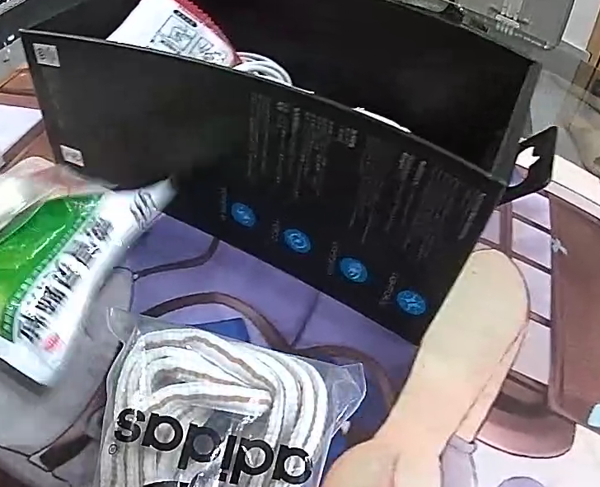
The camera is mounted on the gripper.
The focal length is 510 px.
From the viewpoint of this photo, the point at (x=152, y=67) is 15.1 cm away.
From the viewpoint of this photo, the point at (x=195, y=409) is 10.6 cm away.
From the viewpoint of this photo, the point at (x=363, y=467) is 13.7 cm away.
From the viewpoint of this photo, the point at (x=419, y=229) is 14.2 cm away.
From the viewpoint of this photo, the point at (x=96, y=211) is 16.3 cm away.
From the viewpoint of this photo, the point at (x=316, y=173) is 14.9 cm away.
